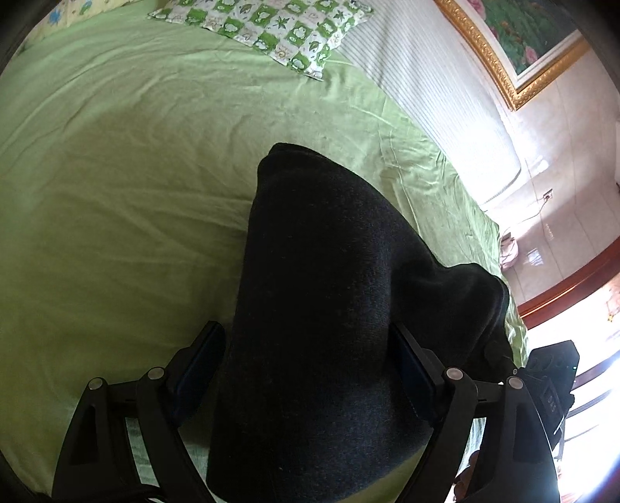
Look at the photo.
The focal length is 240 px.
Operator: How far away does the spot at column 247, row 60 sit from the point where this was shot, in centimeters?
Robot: 25.4
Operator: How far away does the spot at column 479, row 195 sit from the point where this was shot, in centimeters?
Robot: 71.6
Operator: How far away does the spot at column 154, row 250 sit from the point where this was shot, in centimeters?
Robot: 10.6
